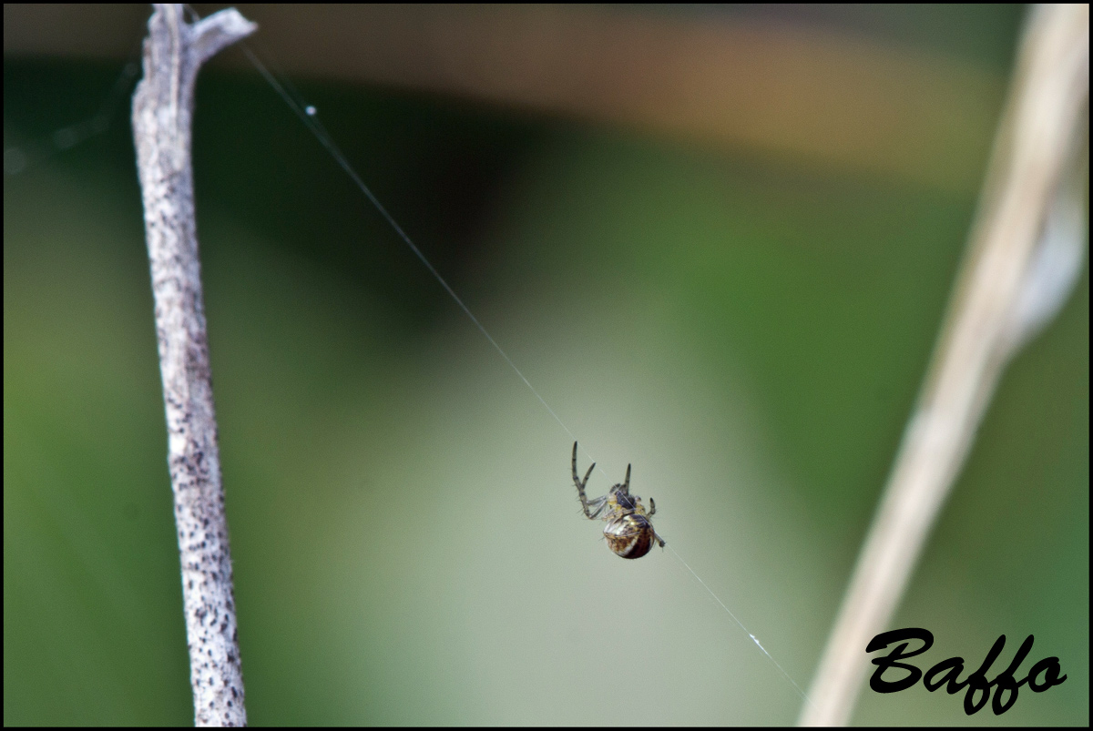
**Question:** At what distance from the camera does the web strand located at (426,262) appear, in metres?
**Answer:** 0.061 m

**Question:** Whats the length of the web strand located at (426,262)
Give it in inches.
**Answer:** 2.3 in

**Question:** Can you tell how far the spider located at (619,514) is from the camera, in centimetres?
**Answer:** 5.8 cm

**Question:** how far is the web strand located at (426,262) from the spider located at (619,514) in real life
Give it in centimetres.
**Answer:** 2.1 cm

